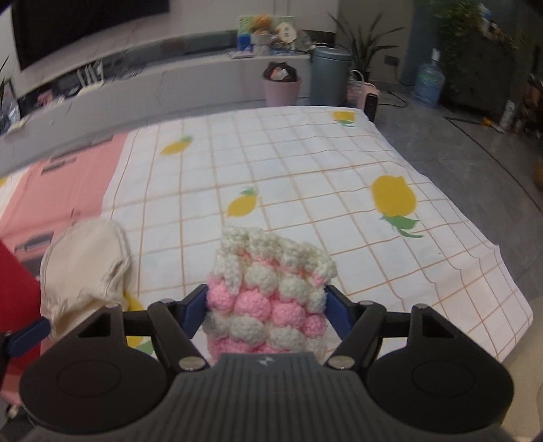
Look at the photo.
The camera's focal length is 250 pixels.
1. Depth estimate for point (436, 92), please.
166.8 cm from the camera.
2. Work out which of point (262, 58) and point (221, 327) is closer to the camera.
point (221, 327)
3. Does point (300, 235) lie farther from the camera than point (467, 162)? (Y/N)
N
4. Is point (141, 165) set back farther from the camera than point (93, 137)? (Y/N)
N
